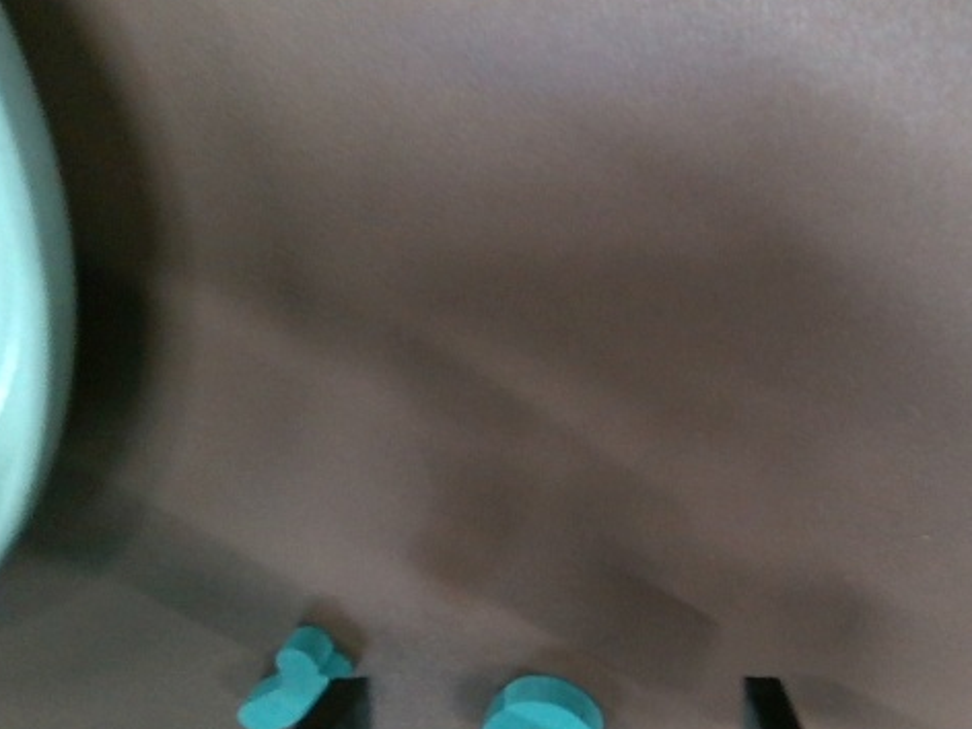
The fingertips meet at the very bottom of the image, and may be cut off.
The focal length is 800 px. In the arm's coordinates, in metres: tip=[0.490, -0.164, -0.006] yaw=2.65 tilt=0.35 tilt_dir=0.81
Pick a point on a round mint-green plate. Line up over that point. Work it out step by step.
Round mint-green plate: at (3, 159)
Spot straight below the gripper: (555, 708)
Offset right in the image ≈ -0.067 m
Offset up in the image ≈ 0.112 m
Image right, in the arm's axes = (cos(yaw), sin(yaw)) = (cos(2.65), sin(2.65)) = (-0.882, 0.472)
Image up, in the arm's axes = (-sin(yaw), cos(yaw)) = (-0.472, -0.882)
Move = offset right × image right + offset up × image up = -0.067 × (-0.882, 0.472) + 0.112 × (-0.472, -0.882) = (0.006, -0.130) m
Target = tip + move = (0.490, -0.164) + (0.006, -0.130) = (0.496, -0.294) m
Distance to move = √(0.006² + (-0.130)²) = 0.130 m
Lined up already (within 0.02 m)? 0.130 ≥ 0.02, so no
